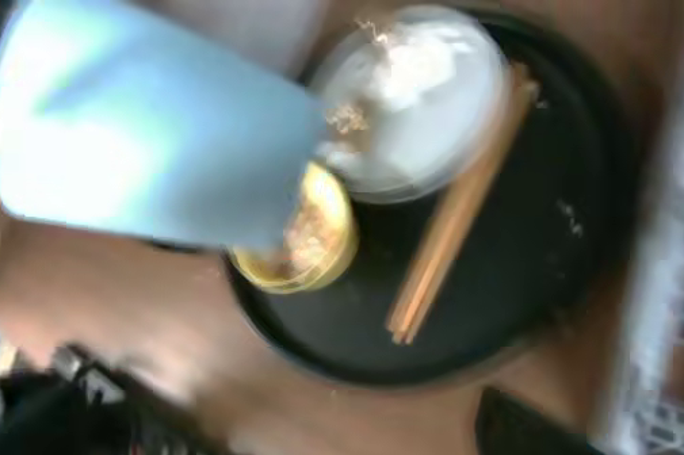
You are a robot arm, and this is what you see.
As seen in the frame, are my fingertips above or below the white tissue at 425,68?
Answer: In the frame, the fingertips are below the white tissue at 425,68.
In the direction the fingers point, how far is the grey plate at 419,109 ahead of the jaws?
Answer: Roughly 35.4 cm.
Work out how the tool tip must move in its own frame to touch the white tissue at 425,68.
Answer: Move 13.1 cm to the right, 5.0 cm up and 35.7 cm forward.
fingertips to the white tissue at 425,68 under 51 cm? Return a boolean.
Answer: true
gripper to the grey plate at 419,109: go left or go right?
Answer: The grey plate at 419,109? right.
